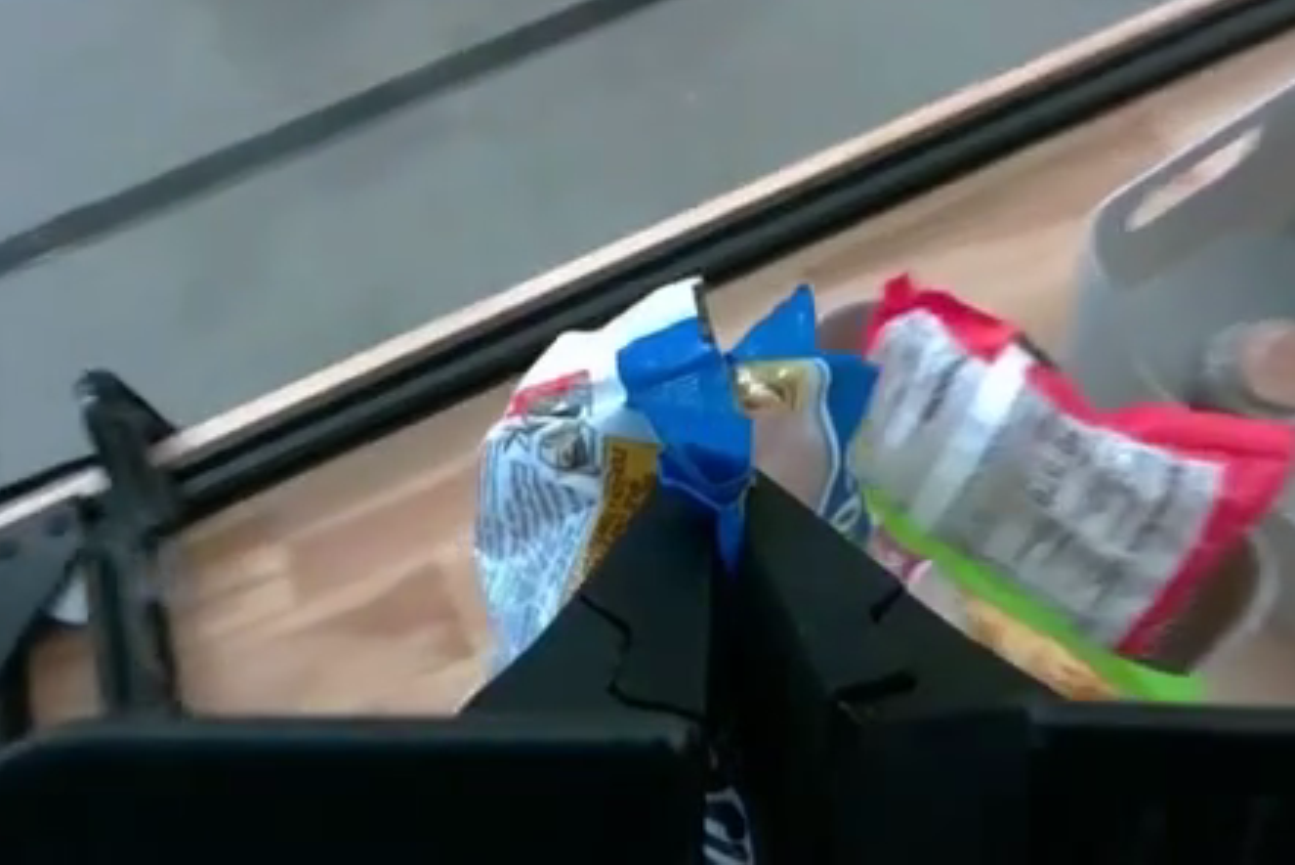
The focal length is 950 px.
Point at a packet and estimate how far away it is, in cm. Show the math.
Position in the image: (1082, 508)
Edge pixels: (999, 606), (1080, 399)
Span in the image = sqrt((1080 - 999)^2 + (606 - 399)^2) = 222 px
Real span: about 5.9 cm
Distance from the camera = focal length * real span / span in the image = 950 * 5.9 / 222 = 25.2 cm
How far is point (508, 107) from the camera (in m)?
1.62
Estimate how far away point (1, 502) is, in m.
0.38
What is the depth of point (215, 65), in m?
1.78
